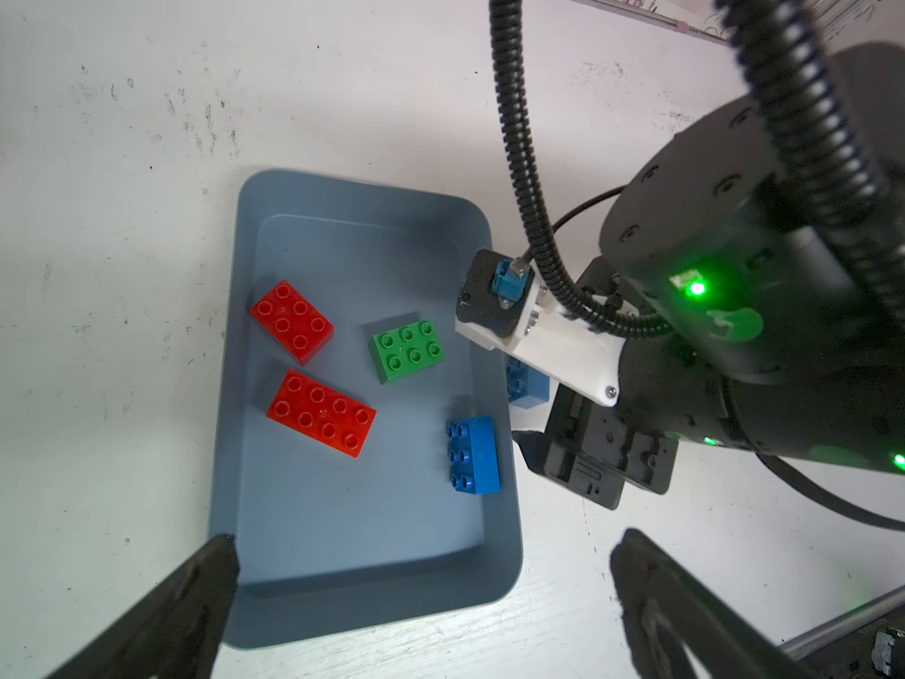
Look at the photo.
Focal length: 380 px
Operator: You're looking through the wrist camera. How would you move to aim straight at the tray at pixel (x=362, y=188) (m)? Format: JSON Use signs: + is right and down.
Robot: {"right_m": -0.051, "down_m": -0.049}
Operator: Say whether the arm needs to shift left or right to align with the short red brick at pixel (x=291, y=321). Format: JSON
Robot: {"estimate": "left"}
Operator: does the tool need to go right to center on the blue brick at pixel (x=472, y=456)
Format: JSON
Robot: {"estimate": true}
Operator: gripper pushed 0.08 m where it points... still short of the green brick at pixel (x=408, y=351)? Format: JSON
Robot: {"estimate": true}
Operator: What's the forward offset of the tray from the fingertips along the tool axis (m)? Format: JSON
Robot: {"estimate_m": 0.246}
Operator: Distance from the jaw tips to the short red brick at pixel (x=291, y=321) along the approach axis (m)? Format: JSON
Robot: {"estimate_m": 0.174}
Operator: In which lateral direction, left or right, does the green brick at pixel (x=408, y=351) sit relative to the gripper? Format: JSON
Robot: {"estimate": "left"}
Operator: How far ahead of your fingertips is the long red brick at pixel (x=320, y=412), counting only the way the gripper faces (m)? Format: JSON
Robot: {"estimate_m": 0.139}
